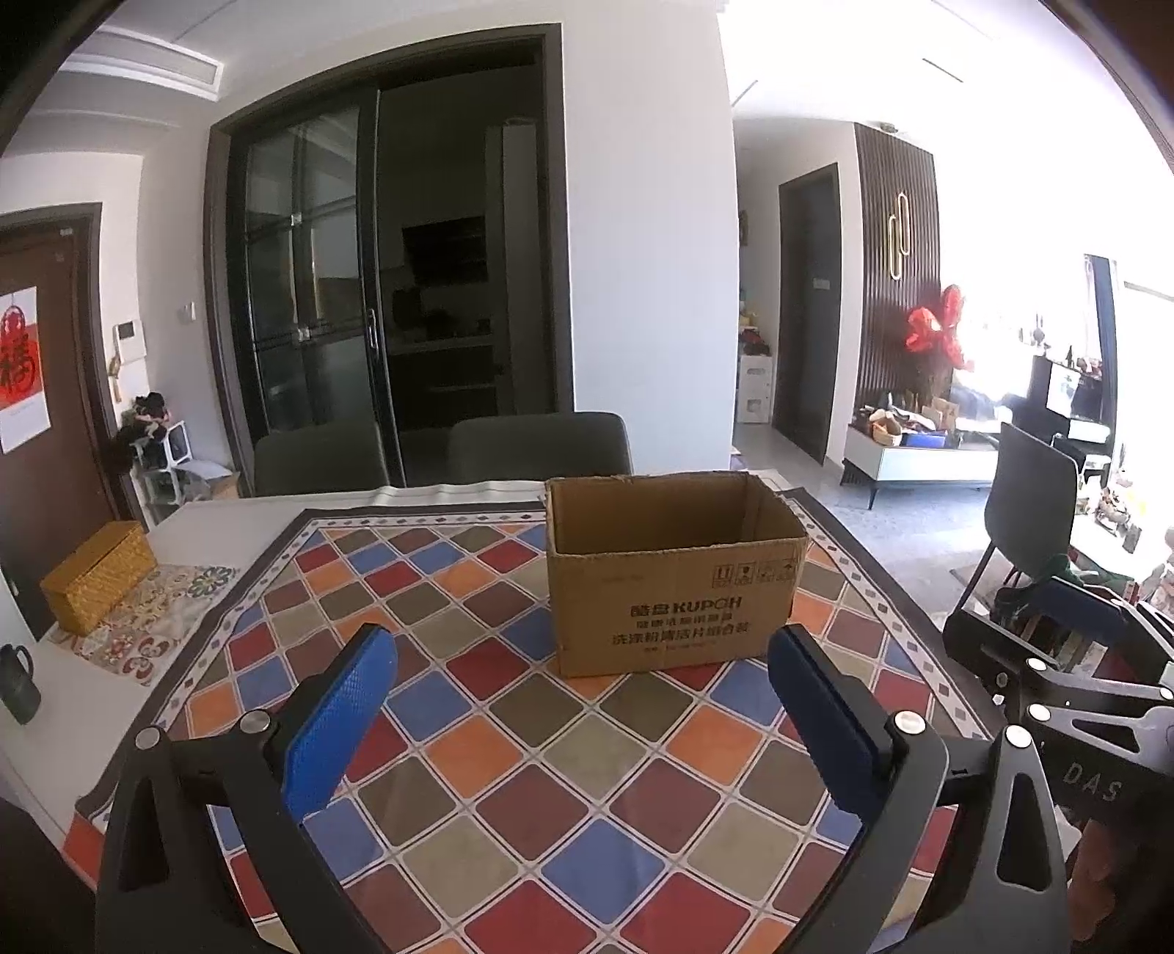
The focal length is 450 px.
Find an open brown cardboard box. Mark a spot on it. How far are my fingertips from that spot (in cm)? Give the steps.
Where the fingertips would meet: pixel (581, 617), depth ~ 13.1 cm
Open brown cardboard box: pixel (672, 573), depth ~ 36.2 cm
Forward = object depth - fingertip depth = 36.2 - 13.1 = 23.1 cm
Right of the fingertips ~ 7.4 cm
Down from the fingertips ~ 2.6 cm
Total distance = sqrt(forward**2 + right**2 + down**2) = sqrt(23.1**2 + 7.4**2 + 2.6**2) = 24.4 cm
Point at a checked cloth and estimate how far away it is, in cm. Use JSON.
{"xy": [529, 748], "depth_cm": 34.6}
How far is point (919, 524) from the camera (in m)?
2.010
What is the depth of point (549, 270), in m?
1.378
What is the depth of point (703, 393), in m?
1.569
